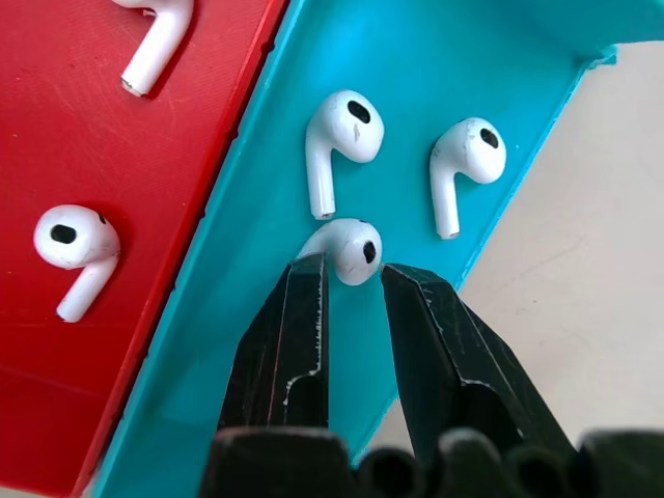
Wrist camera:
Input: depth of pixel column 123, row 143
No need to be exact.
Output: Around 4 inches
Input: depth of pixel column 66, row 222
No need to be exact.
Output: Around 4 inches
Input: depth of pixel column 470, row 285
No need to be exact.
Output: Around 5 inches
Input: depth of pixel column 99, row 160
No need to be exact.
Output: Around 4 inches
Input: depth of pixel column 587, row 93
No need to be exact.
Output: Around 4 inches
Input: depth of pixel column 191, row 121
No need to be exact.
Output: Around 4 inches
